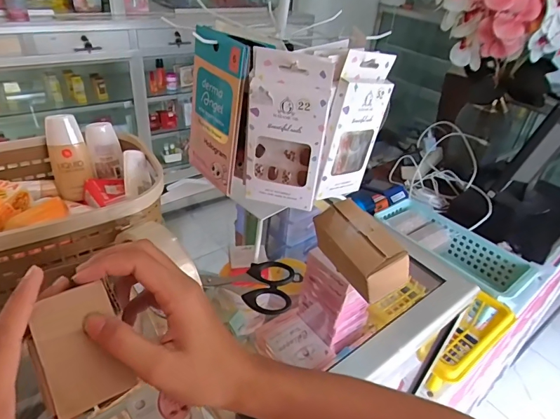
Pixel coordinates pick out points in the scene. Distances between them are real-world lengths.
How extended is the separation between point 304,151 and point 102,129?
0.762 ft

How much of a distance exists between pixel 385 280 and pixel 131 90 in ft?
5.159

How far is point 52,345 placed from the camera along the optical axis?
23.6 cm

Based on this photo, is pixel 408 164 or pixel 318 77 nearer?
pixel 318 77

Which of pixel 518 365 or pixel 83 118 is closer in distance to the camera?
pixel 518 365

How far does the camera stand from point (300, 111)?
1.107 feet

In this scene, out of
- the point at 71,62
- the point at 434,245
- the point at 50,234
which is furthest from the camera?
the point at 71,62

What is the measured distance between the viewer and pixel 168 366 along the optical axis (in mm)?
239

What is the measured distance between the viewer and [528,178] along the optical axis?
35.67 inches

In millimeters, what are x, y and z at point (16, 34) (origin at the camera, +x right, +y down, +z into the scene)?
(-890, -592, 1332)

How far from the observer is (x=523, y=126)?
1.470 meters

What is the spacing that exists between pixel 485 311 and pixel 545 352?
1.152 m

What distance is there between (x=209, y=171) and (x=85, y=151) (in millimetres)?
147

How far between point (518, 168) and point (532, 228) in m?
0.150

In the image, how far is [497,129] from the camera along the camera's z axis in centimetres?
110.5

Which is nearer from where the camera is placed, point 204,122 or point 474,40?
point 204,122

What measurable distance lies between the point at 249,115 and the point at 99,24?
1522 millimetres

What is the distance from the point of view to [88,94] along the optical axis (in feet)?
5.283

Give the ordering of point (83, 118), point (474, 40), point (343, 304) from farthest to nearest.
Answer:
point (83, 118) > point (474, 40) > point (343, 304)

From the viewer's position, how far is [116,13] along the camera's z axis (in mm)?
1601

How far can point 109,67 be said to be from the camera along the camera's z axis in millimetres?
1690

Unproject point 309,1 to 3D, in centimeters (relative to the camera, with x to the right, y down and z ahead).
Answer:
(15.4, -110.1, 208.4)

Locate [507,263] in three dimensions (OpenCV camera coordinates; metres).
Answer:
(0.442, 0.106, 0.765)
